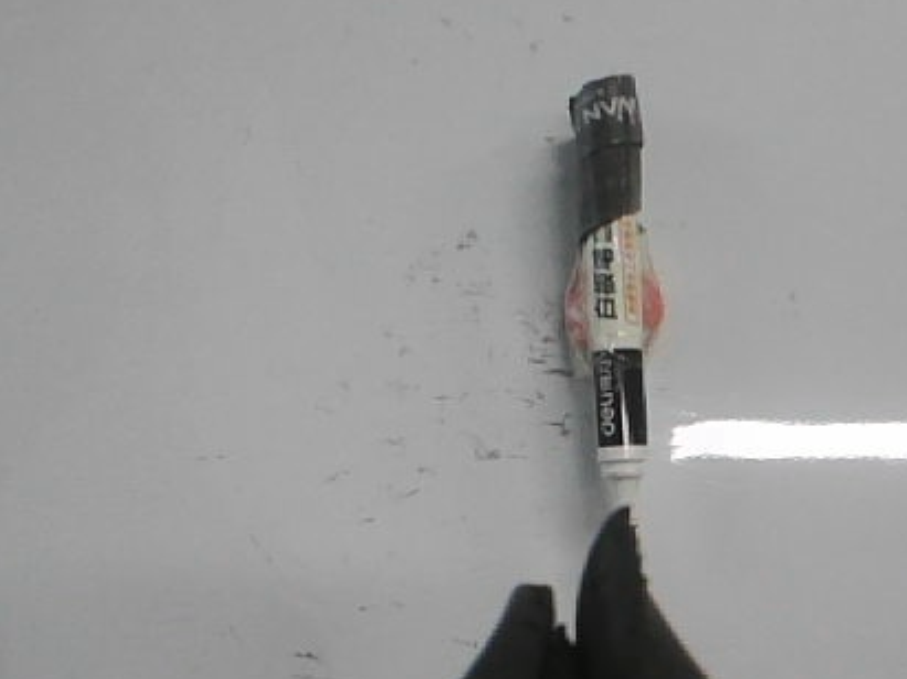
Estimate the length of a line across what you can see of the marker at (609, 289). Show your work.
True span ~ 2.6 cm
Endpoints: (570, 289), (658, 289)
Span in the image = 658 - 570 = 88 px
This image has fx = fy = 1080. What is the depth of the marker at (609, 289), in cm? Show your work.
Distance = focal length * true span / span in the image = 1080 * 2.6 / 88 = 31.9 cm
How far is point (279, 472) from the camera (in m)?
0.330
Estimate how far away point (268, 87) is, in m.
0.339
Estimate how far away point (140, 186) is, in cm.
33.7
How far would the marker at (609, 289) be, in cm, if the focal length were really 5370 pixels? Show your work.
Distance = focal length * true span / span in the image = 5370 * 2.6 / 88 = 158.7 cm
